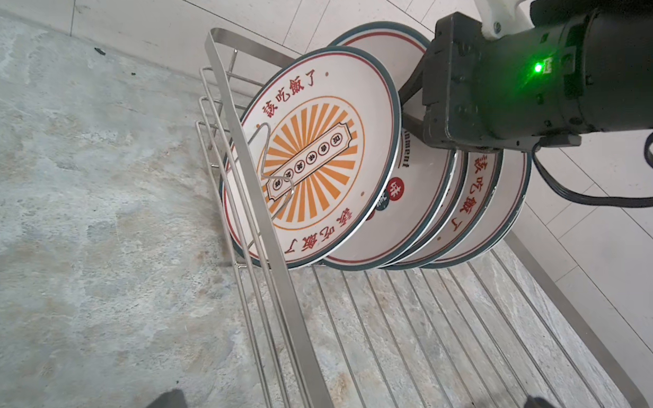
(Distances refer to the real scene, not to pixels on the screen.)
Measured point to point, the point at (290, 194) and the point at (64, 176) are 6.8 in apart.
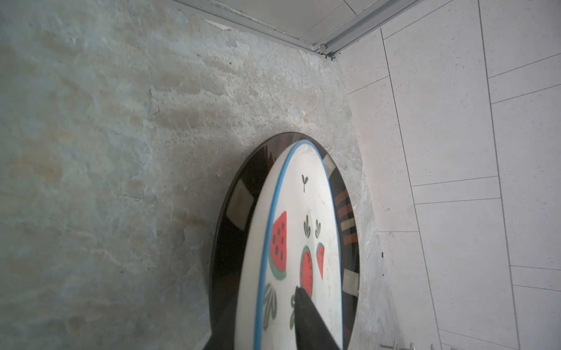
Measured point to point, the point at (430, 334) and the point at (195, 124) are 26.5 in apart.
